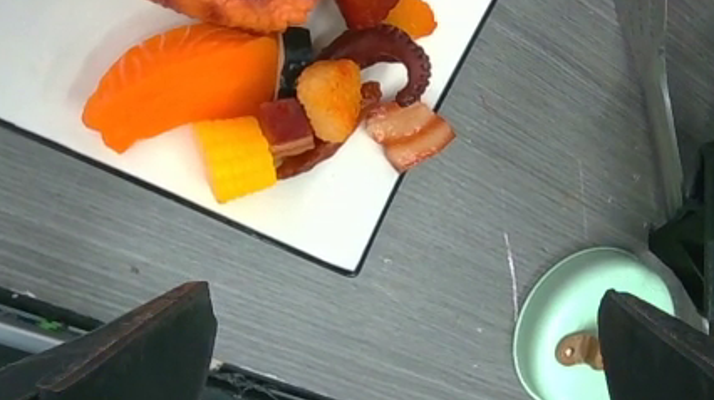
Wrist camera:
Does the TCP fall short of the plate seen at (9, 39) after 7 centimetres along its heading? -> Yes.
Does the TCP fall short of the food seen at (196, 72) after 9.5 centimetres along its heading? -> Yes.
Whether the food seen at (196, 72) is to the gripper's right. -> No.
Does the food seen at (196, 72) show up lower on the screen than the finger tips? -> No.
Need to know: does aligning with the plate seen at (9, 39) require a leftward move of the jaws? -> Yes.
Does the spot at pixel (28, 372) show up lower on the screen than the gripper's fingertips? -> Yes.
